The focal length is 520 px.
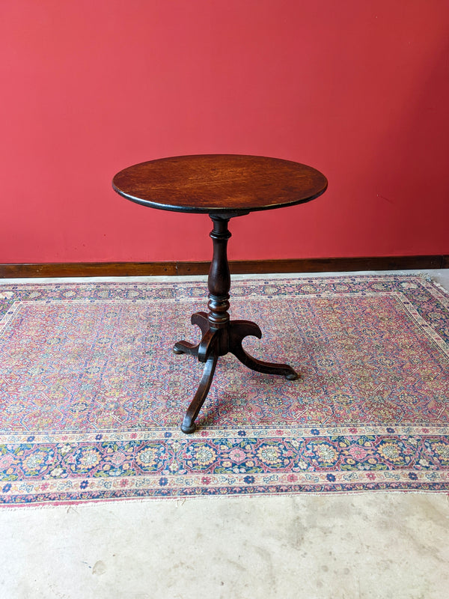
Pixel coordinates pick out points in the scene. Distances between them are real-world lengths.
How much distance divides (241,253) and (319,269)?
540 mm

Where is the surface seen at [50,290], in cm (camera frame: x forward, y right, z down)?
(322, -108, -5)

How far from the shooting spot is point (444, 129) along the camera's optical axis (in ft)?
10.5

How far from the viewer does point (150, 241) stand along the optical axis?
3361mm

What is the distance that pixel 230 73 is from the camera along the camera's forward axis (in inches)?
118

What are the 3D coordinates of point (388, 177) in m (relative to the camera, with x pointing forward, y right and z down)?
(3.30, 1.05, -0.78)

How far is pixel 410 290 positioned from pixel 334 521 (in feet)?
6.34

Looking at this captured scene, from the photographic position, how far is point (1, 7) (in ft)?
9.21

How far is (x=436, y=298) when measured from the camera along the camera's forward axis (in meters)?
3.15

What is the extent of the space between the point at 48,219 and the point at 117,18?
1.24 m

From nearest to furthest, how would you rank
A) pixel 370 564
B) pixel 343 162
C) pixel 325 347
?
pixel 370 564, pixel 325 347, pixel 343 162

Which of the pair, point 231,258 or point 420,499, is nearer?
point 420,499

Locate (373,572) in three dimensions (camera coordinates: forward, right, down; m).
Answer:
(1.53, 0.44, 0.81)

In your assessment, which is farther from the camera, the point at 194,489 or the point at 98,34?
the point at 98,34

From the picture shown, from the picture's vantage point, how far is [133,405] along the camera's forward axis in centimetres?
222

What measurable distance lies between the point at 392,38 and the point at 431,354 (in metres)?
1.82

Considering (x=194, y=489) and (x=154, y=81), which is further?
(x=154, y=81)

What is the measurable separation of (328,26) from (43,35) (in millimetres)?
1596

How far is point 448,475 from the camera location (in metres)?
1.85

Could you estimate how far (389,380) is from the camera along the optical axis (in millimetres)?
2381

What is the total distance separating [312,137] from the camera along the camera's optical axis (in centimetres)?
316

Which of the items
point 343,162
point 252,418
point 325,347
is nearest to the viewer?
point 252,418

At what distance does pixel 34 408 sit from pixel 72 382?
0.72 feet
